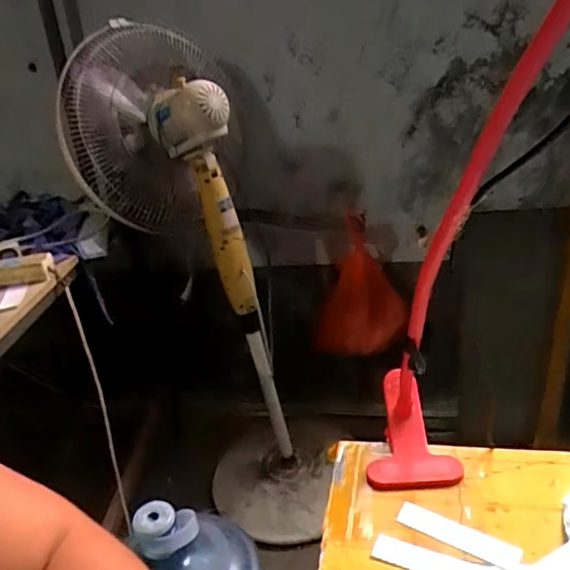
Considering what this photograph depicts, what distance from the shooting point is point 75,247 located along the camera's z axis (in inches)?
41.82

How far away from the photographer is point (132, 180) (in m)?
1.201

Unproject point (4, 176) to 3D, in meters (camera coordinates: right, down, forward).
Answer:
(-0.746, -0.289, 1.529)

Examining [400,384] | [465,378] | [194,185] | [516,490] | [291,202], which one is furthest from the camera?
[465,378]

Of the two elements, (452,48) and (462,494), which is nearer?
(462,494)

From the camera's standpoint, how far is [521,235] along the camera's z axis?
4.631ft

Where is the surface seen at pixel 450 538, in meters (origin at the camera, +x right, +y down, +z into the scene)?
(0.115, 0.177, 0.401)

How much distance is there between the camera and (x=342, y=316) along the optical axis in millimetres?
1475

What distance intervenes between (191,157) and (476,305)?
96.5 centimetres

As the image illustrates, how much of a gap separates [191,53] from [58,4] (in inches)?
13.74

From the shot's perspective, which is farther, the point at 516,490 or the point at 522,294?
the point at 522,294

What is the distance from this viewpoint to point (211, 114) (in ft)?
3.563

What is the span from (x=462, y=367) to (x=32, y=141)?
1359 mm

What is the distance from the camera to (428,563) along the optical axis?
385 mm

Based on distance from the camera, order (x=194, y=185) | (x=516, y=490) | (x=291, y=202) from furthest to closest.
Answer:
(x=291, y=202) → (x=194, y=185) → (x=516, y=490)

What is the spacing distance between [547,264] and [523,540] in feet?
4.026

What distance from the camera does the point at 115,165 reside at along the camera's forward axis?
3.651 ft

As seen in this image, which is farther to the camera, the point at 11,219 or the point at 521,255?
the point at 521,255

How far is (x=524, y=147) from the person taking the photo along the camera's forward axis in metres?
1.189

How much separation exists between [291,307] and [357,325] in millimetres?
194

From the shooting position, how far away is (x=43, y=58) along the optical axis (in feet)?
4.473

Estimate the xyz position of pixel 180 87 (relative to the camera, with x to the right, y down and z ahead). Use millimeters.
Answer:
(-192, -365, 1060)

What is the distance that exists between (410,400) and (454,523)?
11.0cm
